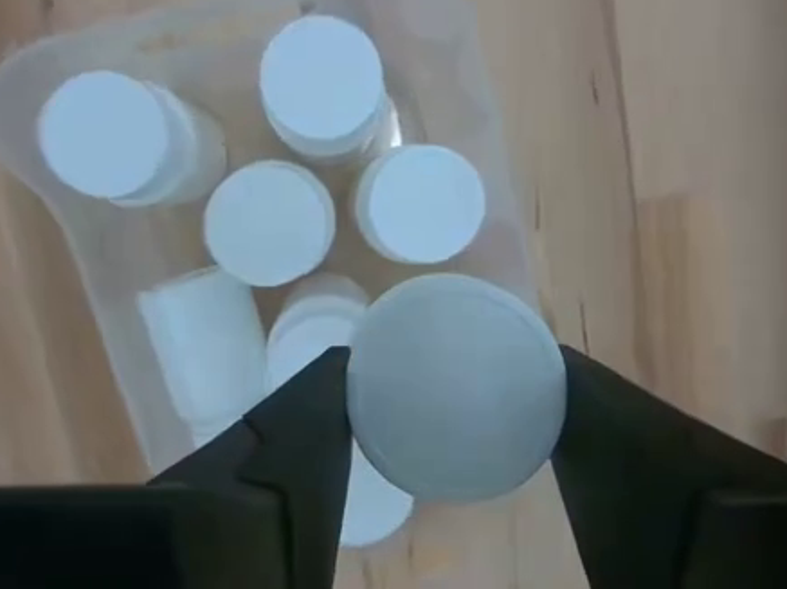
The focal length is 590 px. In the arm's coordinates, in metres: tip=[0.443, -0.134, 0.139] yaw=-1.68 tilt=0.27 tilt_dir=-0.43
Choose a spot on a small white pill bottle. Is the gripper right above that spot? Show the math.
Small white pill bottle: at (458, 388)
Spot straight below the gripper: (449, 368)
Offset right in the picture ≈ -0.001 m
Offset up in the picture ≈ 0.002 m
Picture right, in the arm's axes = (cos(yaw), sin(yaw)) = (cos(-1.68), sin(-1.68)) = (-0.109, -0.994)
Picture up, in the arm's axes = (-sin(yaw), cos(yaw)) = (0.994, -0.109)
Move = offset right · picture right + offset up · picture up = -0.001 · (-0.109, -0.994) + 0.002 · (0.994, -0.109) = (0.002, 0.001) m
New position = tip + move = (0.443, -0.134) + (0.002, 0.001) = (0.445, -0.133) m
Distance to move = √(0.002² + 0.001²) = 0.002 m
Lined up (within 0.02 m)? 0.002 < 0.02, so yes
